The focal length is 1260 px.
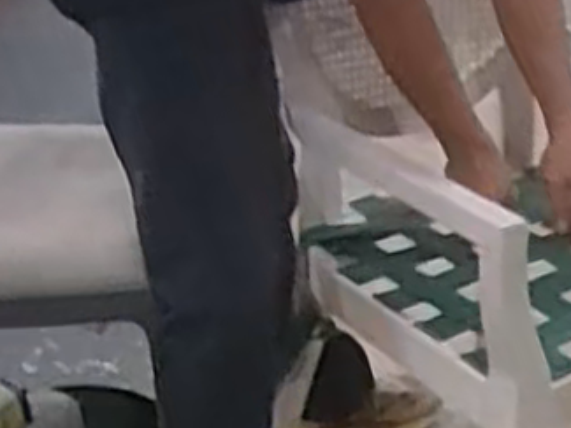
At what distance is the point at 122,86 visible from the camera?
5.355 ft

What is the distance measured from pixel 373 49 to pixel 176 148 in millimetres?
360

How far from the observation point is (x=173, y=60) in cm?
157.4

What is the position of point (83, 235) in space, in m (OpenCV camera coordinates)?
(-0.251, 0.027, 1.574)

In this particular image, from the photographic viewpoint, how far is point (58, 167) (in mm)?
1708

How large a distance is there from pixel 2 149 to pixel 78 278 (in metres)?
0.329

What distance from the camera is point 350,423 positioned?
1.900 m

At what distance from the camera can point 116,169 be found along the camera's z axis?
1719mm

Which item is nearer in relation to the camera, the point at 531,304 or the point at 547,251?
the point at 531,304

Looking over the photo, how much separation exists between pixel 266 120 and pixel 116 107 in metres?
0.201

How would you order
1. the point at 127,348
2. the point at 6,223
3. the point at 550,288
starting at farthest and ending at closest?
the point at 127,348 → the point at 6,223 → the point at 550,288

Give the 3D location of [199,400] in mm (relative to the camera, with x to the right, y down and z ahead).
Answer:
(-109, 237, 1592)

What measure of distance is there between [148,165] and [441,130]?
441 millimetres

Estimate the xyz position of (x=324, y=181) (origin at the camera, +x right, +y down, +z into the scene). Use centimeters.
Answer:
(4.8, -4.0, 155.5)

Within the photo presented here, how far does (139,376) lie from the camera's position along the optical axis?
2.095 m

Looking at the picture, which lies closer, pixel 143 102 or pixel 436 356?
pixel 436 356

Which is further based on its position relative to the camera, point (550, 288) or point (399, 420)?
point (399, 420)

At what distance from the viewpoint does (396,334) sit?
1.405 metres

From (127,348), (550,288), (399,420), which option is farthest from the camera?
(127,348)

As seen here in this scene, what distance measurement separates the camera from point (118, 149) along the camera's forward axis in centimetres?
175.7

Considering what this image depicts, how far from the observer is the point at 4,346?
2.068 meters

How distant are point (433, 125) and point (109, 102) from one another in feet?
1.397

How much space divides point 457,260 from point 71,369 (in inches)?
32.20
